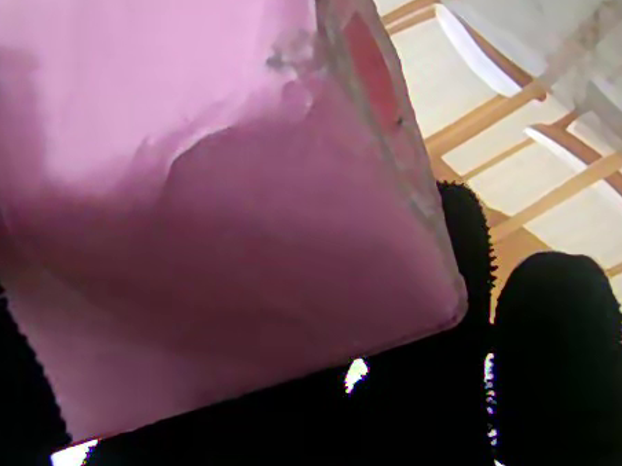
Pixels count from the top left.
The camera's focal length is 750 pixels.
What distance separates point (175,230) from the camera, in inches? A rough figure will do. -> I'd say 3 inches.
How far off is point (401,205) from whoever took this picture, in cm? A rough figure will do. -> 8 centimeters or so.
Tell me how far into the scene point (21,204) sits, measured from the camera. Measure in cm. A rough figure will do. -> Close to 8 centimeters.
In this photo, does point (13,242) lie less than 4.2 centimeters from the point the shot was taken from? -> No
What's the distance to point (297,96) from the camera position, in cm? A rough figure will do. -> About 7 centimeters from the camera.
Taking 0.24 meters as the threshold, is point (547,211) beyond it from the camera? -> Yes
